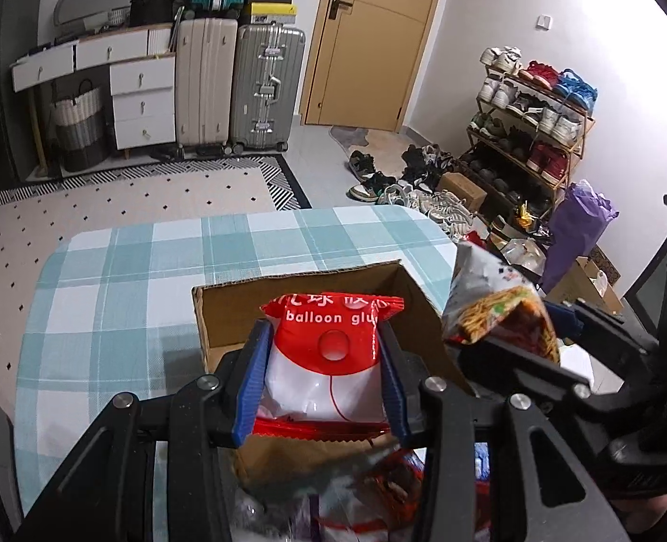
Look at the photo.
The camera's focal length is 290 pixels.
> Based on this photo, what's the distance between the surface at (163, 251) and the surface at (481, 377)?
15.6 inches.
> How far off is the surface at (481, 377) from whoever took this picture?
3.6 inches.
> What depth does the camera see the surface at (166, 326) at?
11.2 inches.
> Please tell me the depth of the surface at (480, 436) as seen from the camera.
2.6 inches.
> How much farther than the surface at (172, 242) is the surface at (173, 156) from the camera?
37.7 inches.
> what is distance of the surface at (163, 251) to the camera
14.0 inches.
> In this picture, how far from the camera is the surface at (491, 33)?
50.4 inches.
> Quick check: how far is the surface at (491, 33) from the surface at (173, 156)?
87.1 inches.
